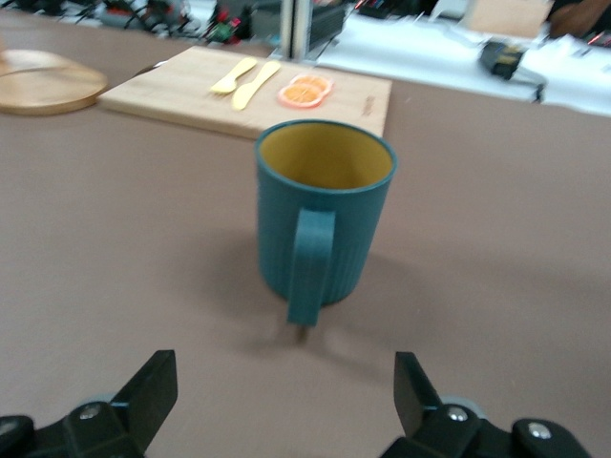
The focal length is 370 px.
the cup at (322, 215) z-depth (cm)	19
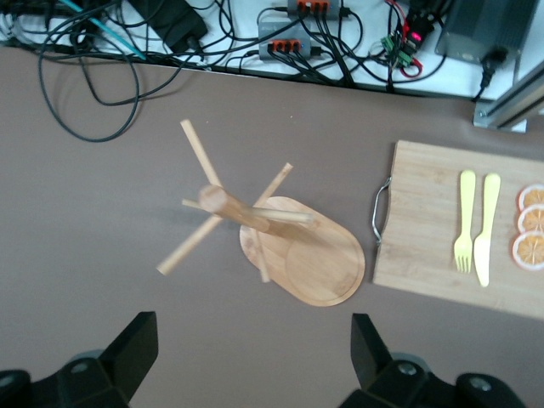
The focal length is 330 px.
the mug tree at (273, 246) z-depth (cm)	55
